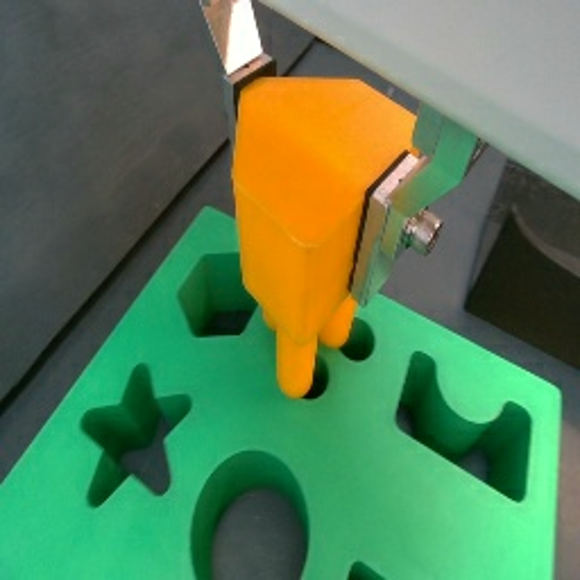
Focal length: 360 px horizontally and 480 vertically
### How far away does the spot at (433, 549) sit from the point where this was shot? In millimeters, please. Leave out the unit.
152

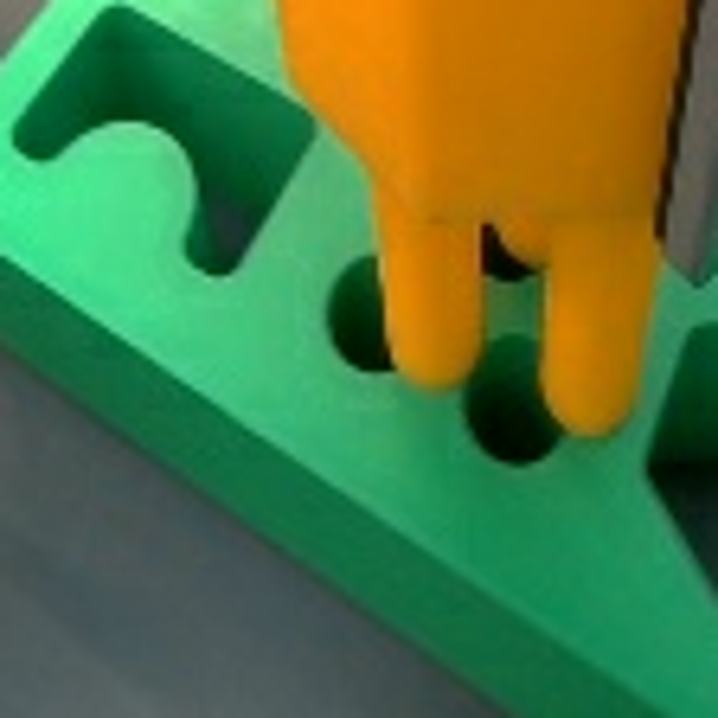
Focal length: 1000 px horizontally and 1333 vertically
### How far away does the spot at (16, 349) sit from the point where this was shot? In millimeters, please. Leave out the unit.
265

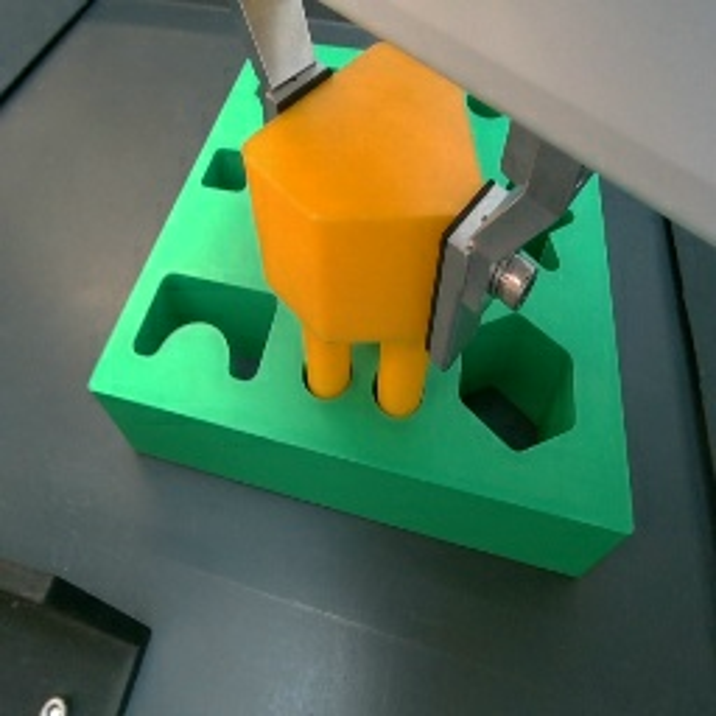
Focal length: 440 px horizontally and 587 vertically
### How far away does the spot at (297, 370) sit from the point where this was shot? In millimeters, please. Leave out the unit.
194

